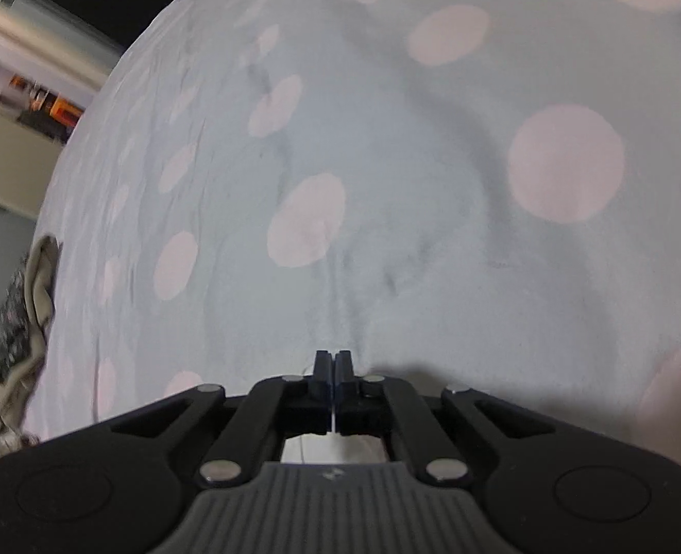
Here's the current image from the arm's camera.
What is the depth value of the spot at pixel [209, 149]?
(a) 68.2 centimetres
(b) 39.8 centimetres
b
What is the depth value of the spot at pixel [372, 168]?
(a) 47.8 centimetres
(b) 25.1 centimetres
b
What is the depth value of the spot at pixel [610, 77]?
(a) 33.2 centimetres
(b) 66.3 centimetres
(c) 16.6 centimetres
c
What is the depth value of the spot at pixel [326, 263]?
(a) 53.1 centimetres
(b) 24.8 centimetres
b
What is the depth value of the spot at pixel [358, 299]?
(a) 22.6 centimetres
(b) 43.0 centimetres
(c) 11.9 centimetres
a
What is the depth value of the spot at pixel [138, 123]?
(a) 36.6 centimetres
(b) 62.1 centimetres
b
